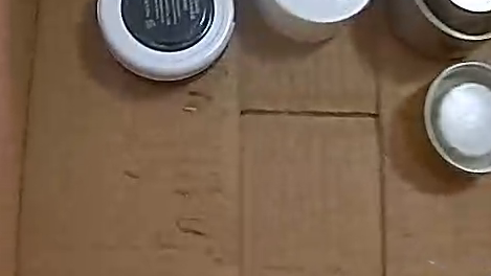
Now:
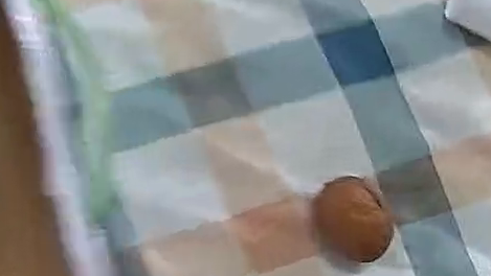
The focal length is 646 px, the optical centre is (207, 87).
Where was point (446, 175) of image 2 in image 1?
out of view
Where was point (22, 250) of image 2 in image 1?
out of view
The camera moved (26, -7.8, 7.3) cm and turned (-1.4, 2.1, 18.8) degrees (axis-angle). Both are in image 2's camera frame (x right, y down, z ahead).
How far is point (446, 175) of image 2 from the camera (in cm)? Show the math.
Match in image 1: out of view, so can't triangulate
Depth ≈ 29.2 cm
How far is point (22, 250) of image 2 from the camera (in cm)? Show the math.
Match in image 1: out of view, so can't triangulate
Depth ≈ 28.1 cm
